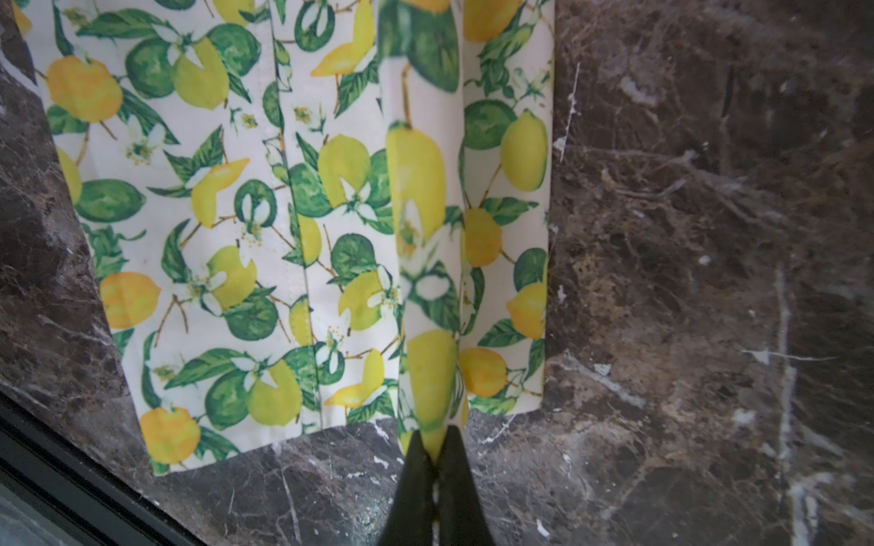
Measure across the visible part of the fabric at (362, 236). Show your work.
True size ≈ 21.5 cm
Edges: (86, 236), (546, 236)
Apparent size = 546 - 86 = 460 px
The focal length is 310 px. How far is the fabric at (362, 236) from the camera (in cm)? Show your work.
Distance from the camera = focal length * true size / apparent size = 310 * 21.5 / 460 = 14.5 cm
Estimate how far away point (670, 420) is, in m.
0.138
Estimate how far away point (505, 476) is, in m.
0.154
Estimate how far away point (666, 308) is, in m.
0.130
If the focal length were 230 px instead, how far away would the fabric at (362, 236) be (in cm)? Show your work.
Distance from the camera = focal length * true size / apparent size = 230 * 21.5 / 460 = 10.8 cm
